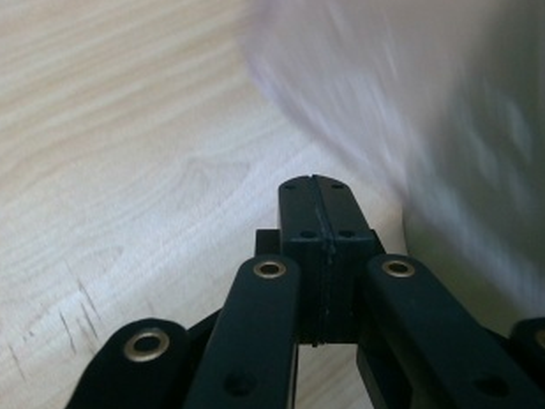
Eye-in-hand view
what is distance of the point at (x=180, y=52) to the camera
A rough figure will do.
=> 202 millimetres
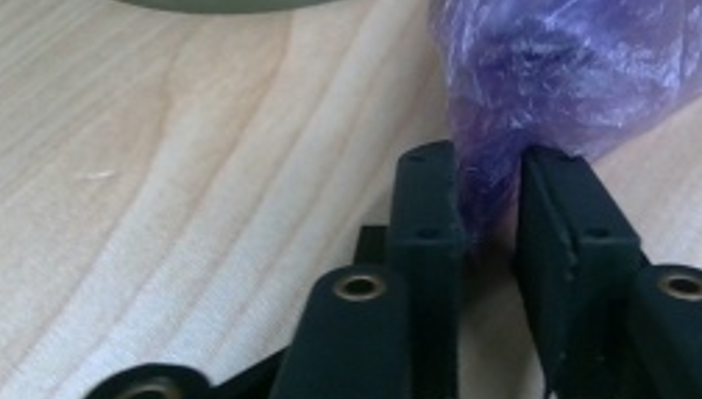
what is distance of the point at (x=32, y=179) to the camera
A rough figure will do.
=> 131 millimetres
